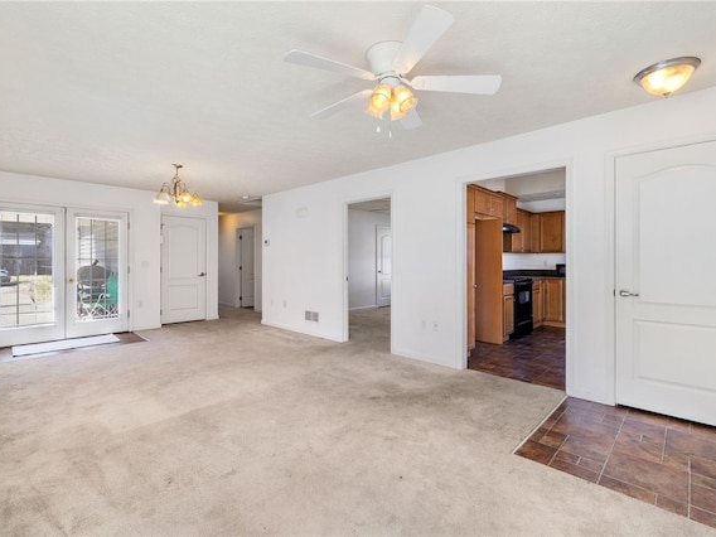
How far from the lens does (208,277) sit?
7.72 metres

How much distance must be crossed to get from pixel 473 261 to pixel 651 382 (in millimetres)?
2325

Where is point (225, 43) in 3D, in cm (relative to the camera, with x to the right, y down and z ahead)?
(-78, -132, 209)

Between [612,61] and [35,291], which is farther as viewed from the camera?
[35,291]

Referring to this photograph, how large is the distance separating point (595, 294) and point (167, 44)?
3747 mm

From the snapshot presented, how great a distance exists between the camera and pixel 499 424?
2685 millimetres

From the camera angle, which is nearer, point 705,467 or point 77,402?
point 705,467

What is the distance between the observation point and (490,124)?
128 inches

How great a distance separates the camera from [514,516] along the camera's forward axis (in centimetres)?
173

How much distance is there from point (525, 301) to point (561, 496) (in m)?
4.27

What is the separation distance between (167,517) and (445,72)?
3072 millimetres

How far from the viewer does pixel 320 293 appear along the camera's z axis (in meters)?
5.87

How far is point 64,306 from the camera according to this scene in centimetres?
585

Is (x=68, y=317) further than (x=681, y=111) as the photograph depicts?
Yes

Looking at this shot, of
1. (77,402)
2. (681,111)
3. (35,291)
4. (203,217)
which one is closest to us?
(681,111)

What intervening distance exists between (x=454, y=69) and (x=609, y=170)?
175 centimetres

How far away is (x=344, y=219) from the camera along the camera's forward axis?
18.1 feet

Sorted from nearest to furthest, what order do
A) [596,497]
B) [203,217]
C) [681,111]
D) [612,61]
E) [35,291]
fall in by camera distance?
1. [596,497]
2. [612,61]
3. [681,111]
4. [35,291]
5. [203,217]

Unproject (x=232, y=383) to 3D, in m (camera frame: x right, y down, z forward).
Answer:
(-1.29, 1.19, 3.68)

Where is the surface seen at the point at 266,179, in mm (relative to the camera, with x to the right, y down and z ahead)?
(-1425, -1399, 5575)

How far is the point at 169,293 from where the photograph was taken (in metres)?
7.24

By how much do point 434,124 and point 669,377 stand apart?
2931mm

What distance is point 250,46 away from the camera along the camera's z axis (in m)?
2.11
